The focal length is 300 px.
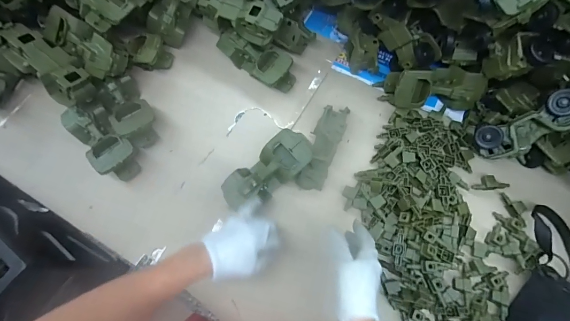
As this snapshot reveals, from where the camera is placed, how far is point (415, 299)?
0.501 meters

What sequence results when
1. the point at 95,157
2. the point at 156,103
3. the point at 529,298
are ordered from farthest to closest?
the point at 156,103
the point at 95,157
the point at 529,298

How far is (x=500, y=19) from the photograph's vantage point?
45.8cm

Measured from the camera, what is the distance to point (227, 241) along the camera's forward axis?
444 millimetres

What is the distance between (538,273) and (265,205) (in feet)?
1.561

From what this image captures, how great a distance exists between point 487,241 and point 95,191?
747 mm

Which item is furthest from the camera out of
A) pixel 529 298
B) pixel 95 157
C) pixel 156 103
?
pixel 156 103

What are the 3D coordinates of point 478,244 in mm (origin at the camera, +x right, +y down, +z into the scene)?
(344, 148, 536)

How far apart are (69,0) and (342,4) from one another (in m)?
0.554

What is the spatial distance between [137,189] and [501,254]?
0.687m

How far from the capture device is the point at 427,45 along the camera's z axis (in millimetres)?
591

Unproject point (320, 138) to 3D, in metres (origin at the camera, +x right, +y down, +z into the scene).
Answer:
(0.070, -0.043, 0.603)

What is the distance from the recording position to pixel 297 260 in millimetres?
587

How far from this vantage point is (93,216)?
582mm

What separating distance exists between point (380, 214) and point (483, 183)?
217 millimetres

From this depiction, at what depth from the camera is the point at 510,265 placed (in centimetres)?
52.9

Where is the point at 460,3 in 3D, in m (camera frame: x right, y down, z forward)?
(0.321, -0.287, 0.553)

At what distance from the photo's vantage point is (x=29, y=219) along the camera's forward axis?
0.620 meters

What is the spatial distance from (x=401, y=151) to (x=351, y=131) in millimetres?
107

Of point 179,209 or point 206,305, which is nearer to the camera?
point 206,305

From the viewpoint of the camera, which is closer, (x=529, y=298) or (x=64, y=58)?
(x=529, y=298)

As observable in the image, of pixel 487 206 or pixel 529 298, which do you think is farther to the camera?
pixel 487 206

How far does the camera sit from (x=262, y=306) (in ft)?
1.838
